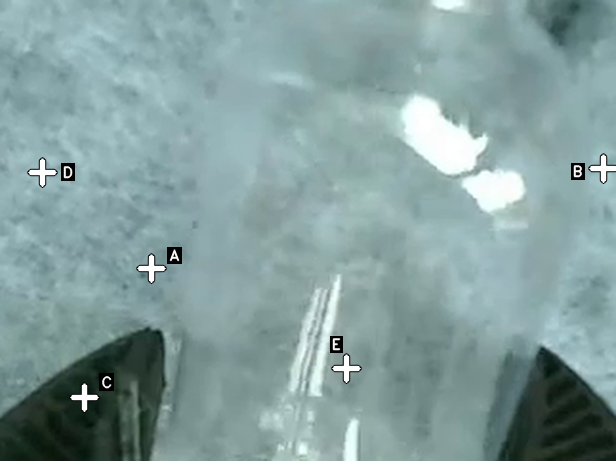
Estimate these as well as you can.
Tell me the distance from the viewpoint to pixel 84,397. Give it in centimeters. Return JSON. {"value_cm": 10.8}
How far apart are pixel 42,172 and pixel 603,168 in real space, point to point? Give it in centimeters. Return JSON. {"value_cm": 7.6}
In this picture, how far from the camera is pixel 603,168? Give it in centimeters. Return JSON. {"value_cm": 11.8}
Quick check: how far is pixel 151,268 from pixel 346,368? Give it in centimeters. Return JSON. {"value_cm": 3.2}
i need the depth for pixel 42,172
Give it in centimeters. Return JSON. {"value_cm": 11.8}
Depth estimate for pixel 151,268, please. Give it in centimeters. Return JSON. {"value_cm": 12.5}
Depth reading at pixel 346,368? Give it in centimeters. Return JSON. {"value_cm": 12.2}
